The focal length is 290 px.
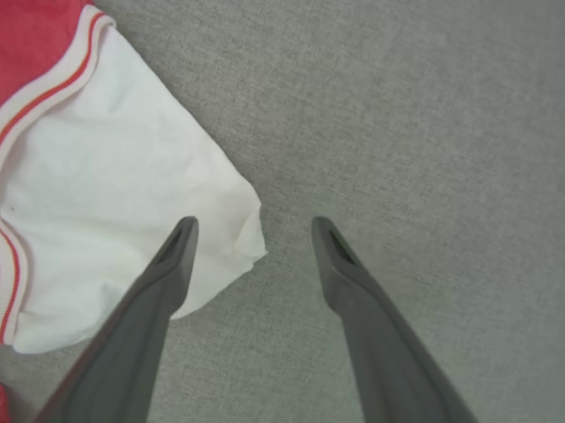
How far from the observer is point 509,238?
0.18 meters

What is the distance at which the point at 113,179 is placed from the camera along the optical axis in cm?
12.2

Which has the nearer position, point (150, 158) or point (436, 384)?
point (436, 384)

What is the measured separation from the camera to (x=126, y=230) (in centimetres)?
12.6

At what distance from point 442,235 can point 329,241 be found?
0.342 feet

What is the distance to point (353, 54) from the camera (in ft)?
0.48

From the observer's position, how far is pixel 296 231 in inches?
5.93

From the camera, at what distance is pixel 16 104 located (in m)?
0.10

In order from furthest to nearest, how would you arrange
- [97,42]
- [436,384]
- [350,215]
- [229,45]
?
[350,215] → [229,45] → [97,42] → [436,384]

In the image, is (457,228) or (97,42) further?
(457,228)

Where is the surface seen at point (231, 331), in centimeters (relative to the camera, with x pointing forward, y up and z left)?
(15.2, -6.4, 2.8)

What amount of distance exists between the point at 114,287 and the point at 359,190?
12.9 centimetres

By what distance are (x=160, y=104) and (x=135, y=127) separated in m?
0.01

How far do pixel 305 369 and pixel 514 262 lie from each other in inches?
5.49

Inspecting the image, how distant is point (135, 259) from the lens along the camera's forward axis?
4.94 inches

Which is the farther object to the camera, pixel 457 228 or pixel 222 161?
pixel 457 228

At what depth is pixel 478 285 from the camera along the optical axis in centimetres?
17.7

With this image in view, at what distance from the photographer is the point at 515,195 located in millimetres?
176

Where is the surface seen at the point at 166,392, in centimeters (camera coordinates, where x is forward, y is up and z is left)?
(15.2, -10.1, 6.4)

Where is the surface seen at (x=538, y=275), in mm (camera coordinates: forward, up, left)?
(188, -40, -158)

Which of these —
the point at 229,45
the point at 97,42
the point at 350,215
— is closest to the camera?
the point at 97,42

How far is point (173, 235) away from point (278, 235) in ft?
0.22

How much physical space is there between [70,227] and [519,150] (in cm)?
24.3
